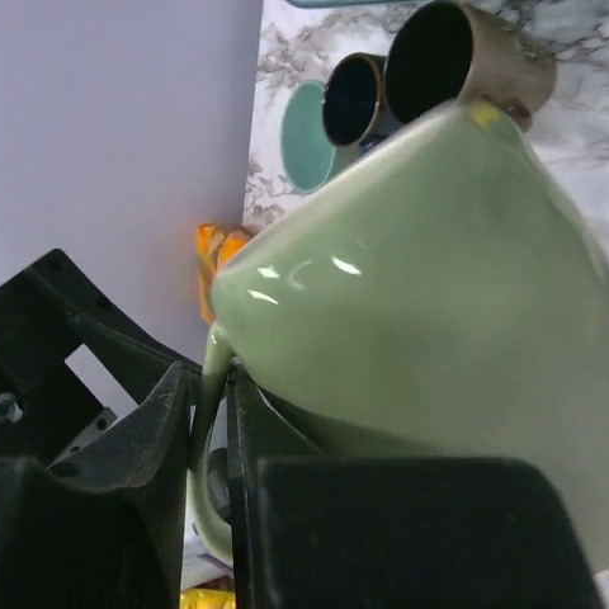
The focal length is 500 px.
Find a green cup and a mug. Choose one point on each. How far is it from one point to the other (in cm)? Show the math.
Green cup: pixel (312, 161), depth ≈ 46.7 cm
Mug: pixel (453, 50), depth ≈ 30.4 cm
Gap across the image ≈ 6.4 cm
Depth gap = 46.7 − 30.4 = 16.3 cm
Straight-line distance = √(gap across the image² + depth gap²) = √(6.4² + 16.3²) = 17.5 cm
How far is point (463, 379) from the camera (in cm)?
10.8
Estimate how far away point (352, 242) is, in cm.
10.1
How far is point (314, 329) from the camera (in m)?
0.106
